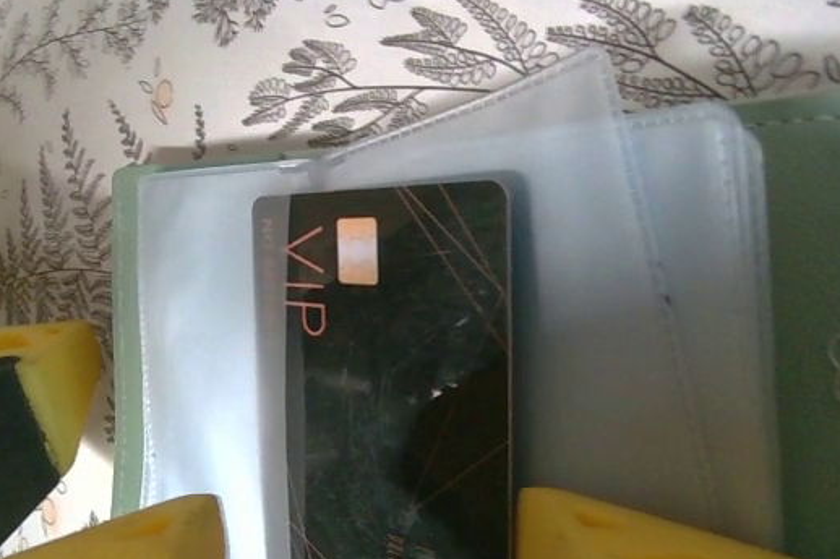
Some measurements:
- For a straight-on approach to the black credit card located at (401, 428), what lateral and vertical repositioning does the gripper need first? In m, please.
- Shift 0.005 metres to the right and 0.007 metres up.
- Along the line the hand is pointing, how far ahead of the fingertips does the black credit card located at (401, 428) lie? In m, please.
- Around 0.012 metres forward.
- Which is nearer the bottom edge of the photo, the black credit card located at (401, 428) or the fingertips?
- The fingertips are closer to the bottom edge than the black credit card located at (401, 428).
